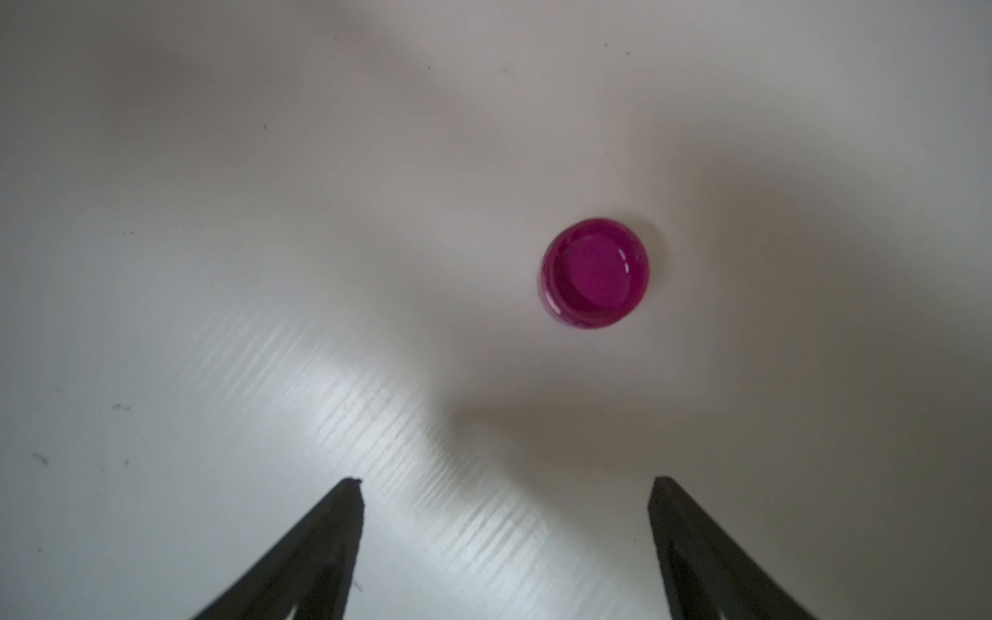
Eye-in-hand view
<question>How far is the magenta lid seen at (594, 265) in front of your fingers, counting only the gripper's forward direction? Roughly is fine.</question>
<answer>About 5 centimetres along the axis.</answer>
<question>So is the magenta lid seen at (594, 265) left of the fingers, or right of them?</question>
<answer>Right, that's it.</answer>
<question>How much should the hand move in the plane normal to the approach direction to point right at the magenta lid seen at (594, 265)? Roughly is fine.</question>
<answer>It's 3 centimetres right and 4 centimetres up.</answer>
